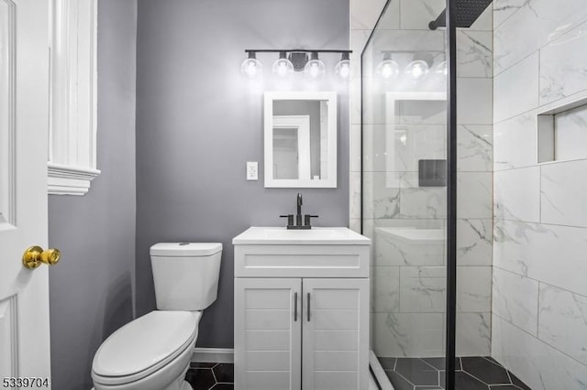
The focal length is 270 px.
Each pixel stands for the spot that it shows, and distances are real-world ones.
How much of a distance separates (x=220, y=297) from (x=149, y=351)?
72cm

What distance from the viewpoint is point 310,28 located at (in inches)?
71.2

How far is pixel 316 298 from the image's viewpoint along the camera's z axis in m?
1.33

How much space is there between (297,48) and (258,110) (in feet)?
1.60

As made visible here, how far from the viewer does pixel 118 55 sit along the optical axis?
162 centimetres

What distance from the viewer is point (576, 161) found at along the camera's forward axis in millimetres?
1210

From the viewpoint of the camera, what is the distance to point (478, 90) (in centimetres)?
164

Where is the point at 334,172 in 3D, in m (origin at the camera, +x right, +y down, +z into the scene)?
(0.27, -0.15, 1.80)

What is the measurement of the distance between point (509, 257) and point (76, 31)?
253 centimetres

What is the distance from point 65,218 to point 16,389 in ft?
2.30

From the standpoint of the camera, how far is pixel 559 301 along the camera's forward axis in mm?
1295

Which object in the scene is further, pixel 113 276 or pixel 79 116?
pixel 113 276

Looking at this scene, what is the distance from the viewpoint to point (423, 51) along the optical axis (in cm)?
106

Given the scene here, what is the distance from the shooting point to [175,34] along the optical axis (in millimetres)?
1809

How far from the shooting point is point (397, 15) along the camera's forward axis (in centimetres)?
130

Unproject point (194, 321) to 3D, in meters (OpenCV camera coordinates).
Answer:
(-0.48, 0.62, 1.31)

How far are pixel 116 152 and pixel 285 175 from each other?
1027 millimetres

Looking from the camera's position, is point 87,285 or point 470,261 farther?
point 470,261

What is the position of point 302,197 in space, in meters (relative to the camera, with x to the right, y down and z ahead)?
(0.06, 0.02, 1.81)

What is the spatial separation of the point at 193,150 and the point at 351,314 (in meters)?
1.39
